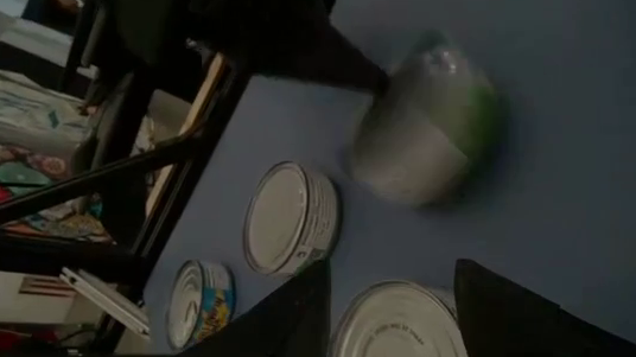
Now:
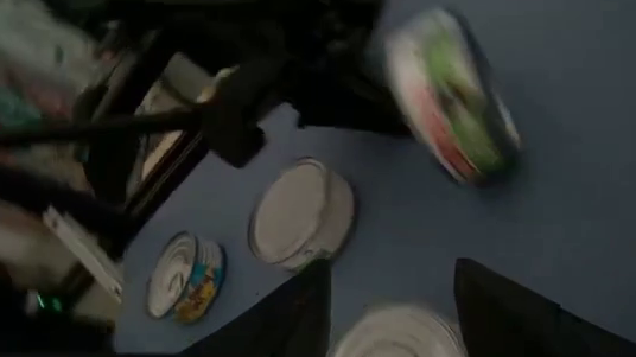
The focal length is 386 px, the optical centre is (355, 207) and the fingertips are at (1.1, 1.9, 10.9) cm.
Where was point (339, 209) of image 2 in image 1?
[323, 206]
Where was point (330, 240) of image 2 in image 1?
[320, 239]
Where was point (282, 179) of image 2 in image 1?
[265, 188]
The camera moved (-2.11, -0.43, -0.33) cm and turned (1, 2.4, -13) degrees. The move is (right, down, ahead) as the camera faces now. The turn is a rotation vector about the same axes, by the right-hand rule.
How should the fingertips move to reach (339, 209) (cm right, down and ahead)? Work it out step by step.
Same point in image 1: (323, 206)
Lens distortion: small
Without the rotation = (323, 206) rotated by (-1, -2.4, 13) degrees = (307, 204)
Parallax in x = 307 - 339 = -32 px
Pixels from centre = 307 - 355 = -48 px
Depth = (focal length * move right - pixels from centre * move ahead) / parallax = (386 * (-2.11) - (-48) * (-0.33)) / (-32) = (-814.46 - 15.84) / (-32) = -830.3 / (-32) = 25.9 cm
Right of the camera = (x - centre x) * depth / focal length = (339 - 355) * 25.9 / 386 = -1.1 cm
Down from the camera = (y - centre y) * depth / focal length = (209 - 207) * 25.9 / 386 = 0.1 cm
Offset = (right, down, depth) - fingertips = (-1.1, 0.1, 25.9) - (1.1, 1.9, 10.9) = (-2.2, -1.8, 15.0) cm
Is that point where the fingertips would close? no
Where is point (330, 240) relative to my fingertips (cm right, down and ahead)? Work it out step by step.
Same point in image 1: (320, 239)
Lens distortion: small
Without the rotation = (320, 239) rotated by (-1, -2.4, 13) degrees = (297, 235)
Parallax in x = 297 - 330 = -33 px
Pixels from centre = 297 - 355 = -58 px
Depth = (focal length * move right - pixels from centre * move ahead) / parallax = (386 * (-2.11) - (-58) * (-0.33)) / (-33) = (-814.46 - 19.14) / (-33) = -833.6 / (-33) = 25.3 cm
Right of the camera = (x - centre x) * depth / focal length = (330 - 355) * 25.3 / 386 = -1.6 cm
Down from the camera = (y - centre y) * depth / focal length = (240 - 207) * 25.3 / 386 = 2.2 cm
Offset = (right, down, depth) - fingertips = (-1.6, 2.2, 25.3) - (1.1, 1.9, 10.9) = (-2.7, 0.3, 14.4) cm
Is that point where the fingertips would close? no
